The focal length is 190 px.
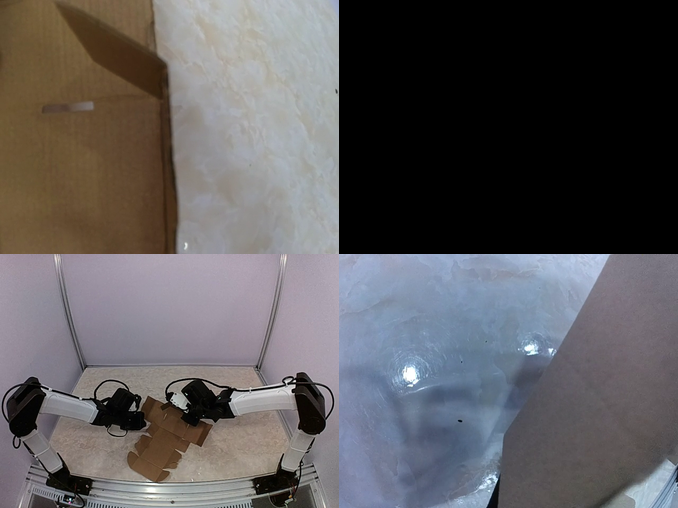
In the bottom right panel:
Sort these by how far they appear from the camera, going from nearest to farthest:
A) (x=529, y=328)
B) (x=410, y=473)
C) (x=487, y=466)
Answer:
(x=410, y=473), (x=487, y=466), (x=529, y=328)

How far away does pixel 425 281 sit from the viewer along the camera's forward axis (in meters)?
0.110

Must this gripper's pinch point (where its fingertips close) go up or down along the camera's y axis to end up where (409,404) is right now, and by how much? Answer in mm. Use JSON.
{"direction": "up", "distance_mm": 37}

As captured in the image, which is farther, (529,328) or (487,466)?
(529,328)

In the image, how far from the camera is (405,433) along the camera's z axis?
9.9 centimetres

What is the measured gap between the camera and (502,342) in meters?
0.130

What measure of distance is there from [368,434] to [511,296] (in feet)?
0.462

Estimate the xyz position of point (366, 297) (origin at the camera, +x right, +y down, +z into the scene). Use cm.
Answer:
(-9.7, -5.7, 9.2)

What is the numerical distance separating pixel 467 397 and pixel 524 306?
8.3 cm

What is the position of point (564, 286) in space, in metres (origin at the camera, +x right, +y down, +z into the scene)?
(0.054, -0.093, 0.162)

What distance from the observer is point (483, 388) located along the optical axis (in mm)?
121

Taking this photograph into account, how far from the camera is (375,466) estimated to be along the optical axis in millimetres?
87

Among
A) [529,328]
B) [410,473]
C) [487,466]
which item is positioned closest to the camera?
[410,473]

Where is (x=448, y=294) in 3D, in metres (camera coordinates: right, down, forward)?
(-0.043, -0.060, 0.116)

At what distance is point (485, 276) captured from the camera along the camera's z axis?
0.424 ft

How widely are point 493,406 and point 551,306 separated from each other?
0.327 ft

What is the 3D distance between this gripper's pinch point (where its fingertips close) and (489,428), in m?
0.036

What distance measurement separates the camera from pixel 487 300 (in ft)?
0.421

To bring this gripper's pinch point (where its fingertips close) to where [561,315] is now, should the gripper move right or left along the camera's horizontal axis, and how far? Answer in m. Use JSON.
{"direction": "right", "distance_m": 0.045}

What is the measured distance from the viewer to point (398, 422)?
0.098 meters

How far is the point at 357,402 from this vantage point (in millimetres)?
87

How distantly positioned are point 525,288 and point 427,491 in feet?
0.554

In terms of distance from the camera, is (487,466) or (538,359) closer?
(487,466)

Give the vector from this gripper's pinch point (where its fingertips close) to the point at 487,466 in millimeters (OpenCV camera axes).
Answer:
(-15, 7, 23)

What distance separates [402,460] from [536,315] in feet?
0.473

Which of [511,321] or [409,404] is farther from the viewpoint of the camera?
[511,321]

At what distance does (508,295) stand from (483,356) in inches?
2.14
